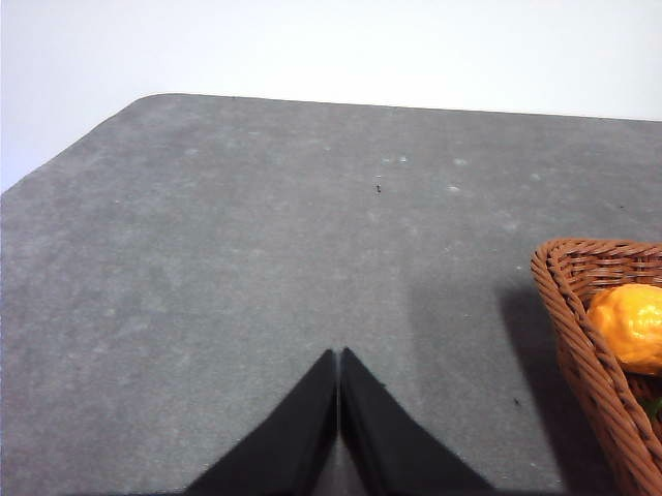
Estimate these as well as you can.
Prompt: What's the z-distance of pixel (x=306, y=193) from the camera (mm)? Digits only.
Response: 464

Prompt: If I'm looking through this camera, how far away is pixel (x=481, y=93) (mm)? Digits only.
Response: 712

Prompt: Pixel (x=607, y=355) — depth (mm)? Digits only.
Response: 203

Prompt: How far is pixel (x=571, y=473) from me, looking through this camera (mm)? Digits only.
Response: 229

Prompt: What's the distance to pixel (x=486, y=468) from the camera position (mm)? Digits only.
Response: 230

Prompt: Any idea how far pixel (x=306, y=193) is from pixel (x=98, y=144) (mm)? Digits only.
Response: 263

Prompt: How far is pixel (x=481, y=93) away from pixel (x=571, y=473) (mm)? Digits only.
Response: 600

